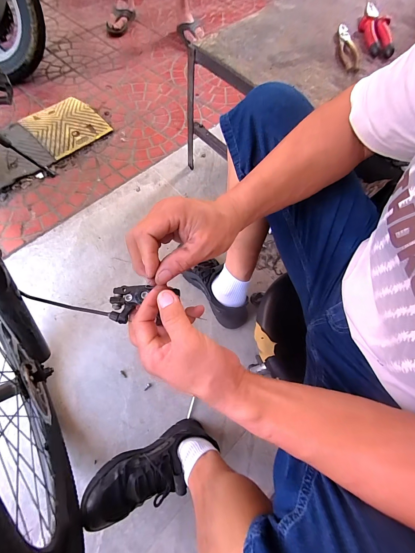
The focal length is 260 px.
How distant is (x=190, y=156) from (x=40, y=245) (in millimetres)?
551

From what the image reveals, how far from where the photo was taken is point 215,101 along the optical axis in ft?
3.692

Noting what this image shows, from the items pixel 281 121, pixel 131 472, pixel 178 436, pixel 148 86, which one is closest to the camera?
pixel 281 121

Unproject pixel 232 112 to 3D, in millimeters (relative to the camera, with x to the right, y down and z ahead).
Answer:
(41, -279, 451)

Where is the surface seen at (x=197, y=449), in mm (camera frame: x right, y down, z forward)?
(-20, 332, 501)

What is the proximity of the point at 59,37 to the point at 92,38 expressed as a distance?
164 mm

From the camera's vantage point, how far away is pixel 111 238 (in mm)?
804

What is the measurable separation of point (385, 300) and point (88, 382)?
0.653 meters

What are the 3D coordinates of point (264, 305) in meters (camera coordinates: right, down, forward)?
(0.124, 0.066, 0.586)

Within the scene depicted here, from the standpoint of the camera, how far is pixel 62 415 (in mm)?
616

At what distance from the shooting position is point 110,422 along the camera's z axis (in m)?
0.621

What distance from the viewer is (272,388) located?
272 mm

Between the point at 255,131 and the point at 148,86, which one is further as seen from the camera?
the point at 148,86

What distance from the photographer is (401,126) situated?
0.980ft

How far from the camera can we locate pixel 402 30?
2.374ft

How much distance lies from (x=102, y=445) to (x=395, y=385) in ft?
2.025

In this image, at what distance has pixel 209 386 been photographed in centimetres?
25.0

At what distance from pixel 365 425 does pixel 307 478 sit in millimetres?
83

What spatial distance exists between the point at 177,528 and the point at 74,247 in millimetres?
757

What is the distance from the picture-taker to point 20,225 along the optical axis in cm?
79.8

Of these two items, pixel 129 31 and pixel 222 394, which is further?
pixel 129 31

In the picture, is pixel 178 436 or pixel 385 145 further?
pixel 178 436

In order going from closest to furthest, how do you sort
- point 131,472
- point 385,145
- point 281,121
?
point 385,145 < point 281,121 < point 131,472
